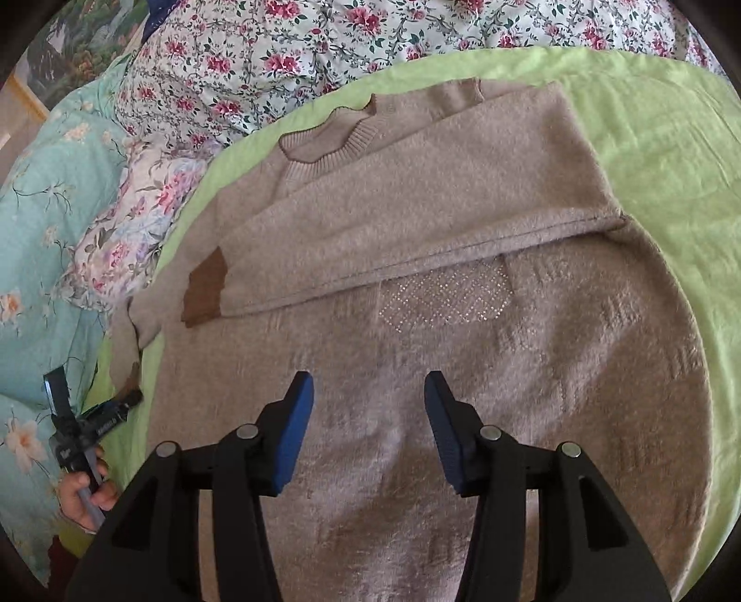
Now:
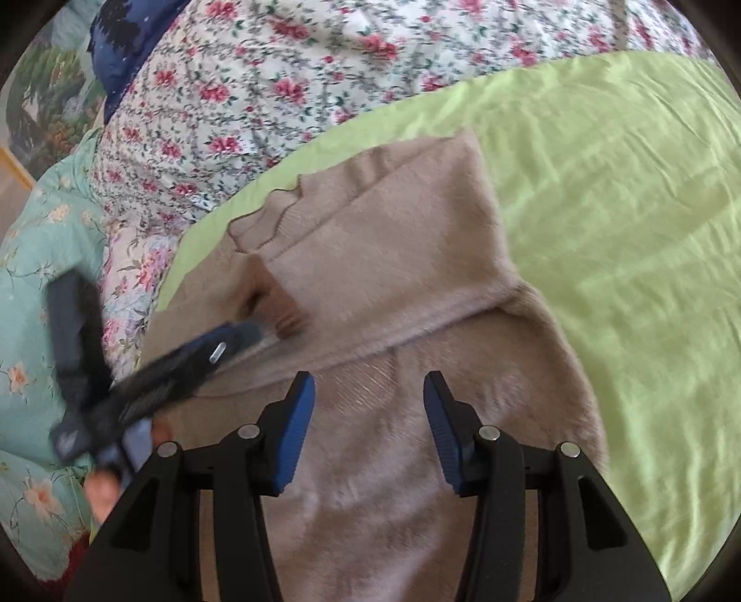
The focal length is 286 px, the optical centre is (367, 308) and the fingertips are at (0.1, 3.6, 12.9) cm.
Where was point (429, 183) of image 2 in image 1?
[525, 118]
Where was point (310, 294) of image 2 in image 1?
[395, 200]
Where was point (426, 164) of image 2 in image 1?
[521, 101]
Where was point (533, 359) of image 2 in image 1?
[641, 282]
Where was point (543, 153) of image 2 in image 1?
[624, 120]
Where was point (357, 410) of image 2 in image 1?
[467, 320]
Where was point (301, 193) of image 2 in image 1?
[375, 111]
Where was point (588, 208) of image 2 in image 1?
[666, 173]
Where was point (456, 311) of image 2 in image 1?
[569, 227]
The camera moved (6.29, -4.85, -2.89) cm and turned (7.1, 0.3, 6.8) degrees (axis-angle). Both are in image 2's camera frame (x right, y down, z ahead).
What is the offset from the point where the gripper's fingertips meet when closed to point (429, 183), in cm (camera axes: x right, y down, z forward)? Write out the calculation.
In image 1: (525, 118)
Lens distortion: too large to triangulate
Estimated depth ≈ 23.4 cm
Right of the camera ≈ 5.6 cm
Down from the camera ≈ -11.2 cm
Offset = (right, down, depth) - fingertips = (5.6, -11.2, 23.4) - (0.1, 3.6, 12.9) = (5.5, -14.8, 10.5) cm
Between the fingers? no
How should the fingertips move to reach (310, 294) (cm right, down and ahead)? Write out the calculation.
In image 1: (395, 200)
Lens distortion: small
Without the rotation = (395, 200) rotated by (-7.1, -0.3, -6.8) degrees = (382, 237)
Shift in x = 382 - 310 = 72 px
Pixels from centre = 382 - 367 = 15 px
Depth = (focal length * move right - pixels from centre * move ahead) / shift = (286 * 6.29 - 15 * (-2.89)) / 72 = (1798.94 - (-43.35)) / 72 = 1842.29 / 72 = 25.6 cm
Right of the camera = (x - centre x) * depth / focal length = (310 - 367) * 25.6 / 286 = -5.1 cm
Down from the camera = (y - centre y) * depth / focal length = (294 - 308) * 25.6 / 286 = -1.3 cm
Offset = (right, down, depth) - fingertips = (-5.1, -1.3, 25.6) - (0.1, 3.6, 12.9) = (-5.2, -4.9, 12.7) cm
Between the fingers? no
